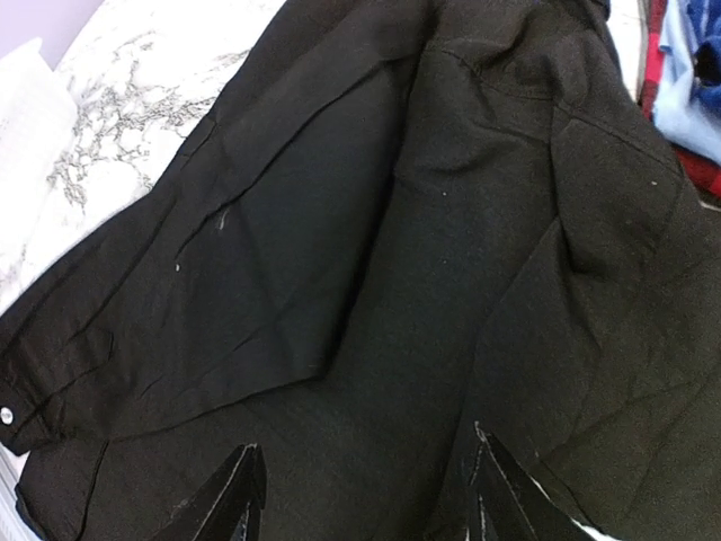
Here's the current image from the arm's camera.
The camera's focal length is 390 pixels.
> How far are the tips of the gripper jaws from the black cloth seen at (424, 230)? Round it.
13 centimetres
